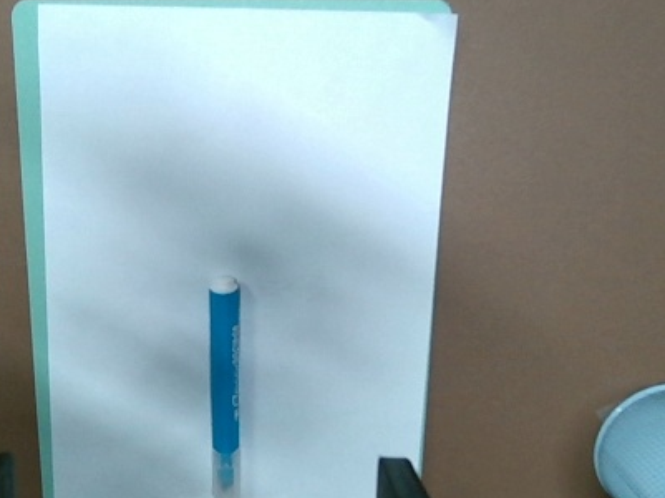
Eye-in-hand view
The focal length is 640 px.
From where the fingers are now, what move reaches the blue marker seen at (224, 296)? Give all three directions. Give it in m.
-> Right: 0.002 m, up: 0.011 m, forward: 0.175 m
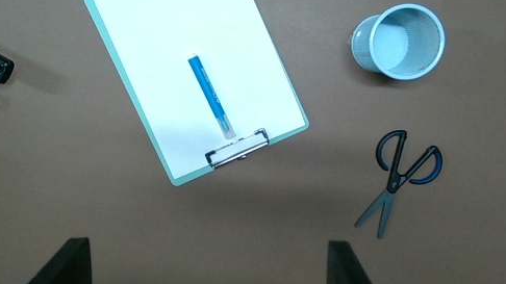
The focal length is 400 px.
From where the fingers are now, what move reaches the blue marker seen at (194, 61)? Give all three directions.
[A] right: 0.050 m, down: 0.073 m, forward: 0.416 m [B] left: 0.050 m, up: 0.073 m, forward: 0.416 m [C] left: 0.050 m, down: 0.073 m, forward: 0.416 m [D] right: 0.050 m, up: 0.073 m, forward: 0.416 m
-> [B] left: 0.050 m, up: 0.073 m, forward: 0.416 m
